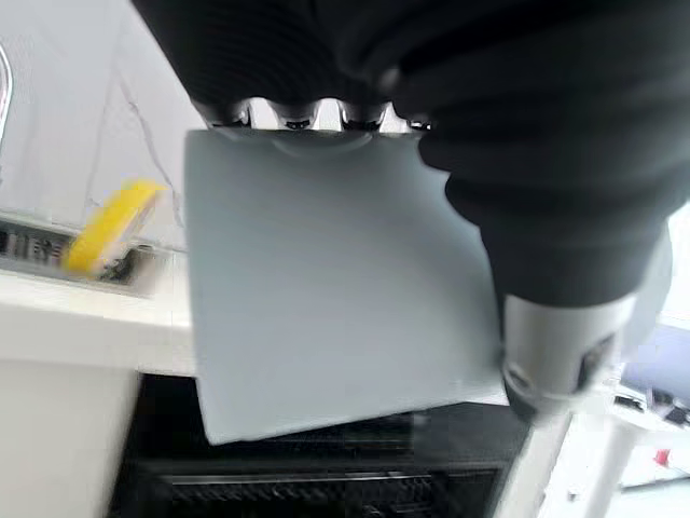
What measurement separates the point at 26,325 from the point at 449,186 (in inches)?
11.25

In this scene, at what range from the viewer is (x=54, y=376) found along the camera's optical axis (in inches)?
10.46

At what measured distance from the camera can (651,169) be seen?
1.90 inches

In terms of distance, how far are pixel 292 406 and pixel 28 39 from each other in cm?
91.7

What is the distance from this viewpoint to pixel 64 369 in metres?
0.267

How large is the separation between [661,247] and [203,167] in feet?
0.360

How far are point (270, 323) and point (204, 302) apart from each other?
1.5 centimetres

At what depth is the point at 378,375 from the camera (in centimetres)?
8.1

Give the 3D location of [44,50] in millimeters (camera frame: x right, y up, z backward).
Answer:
(-573, 425, -621)

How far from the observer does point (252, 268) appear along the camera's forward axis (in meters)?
0.078

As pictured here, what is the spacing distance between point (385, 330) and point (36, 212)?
85.8cm

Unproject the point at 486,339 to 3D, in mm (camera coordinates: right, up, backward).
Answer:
(35, -16, -88)

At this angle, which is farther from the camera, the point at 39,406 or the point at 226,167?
the point at 39,406

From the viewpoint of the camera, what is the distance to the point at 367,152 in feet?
0.286

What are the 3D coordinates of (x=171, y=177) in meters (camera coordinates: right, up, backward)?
(-0.389, 0.217, -0.735)

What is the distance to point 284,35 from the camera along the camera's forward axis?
0.065m

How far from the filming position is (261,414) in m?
0.078

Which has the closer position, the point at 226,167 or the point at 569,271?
the point at 569,271

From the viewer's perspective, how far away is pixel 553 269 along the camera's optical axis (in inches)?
2.42

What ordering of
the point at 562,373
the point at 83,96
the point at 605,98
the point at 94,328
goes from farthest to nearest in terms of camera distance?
the point at 83,96 → the point at 94,328 → the point at 562,373 → the point at 605,98

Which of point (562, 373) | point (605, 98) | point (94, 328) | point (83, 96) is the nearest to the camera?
point (605, 98)

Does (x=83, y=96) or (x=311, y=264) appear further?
(x=83, y=96)
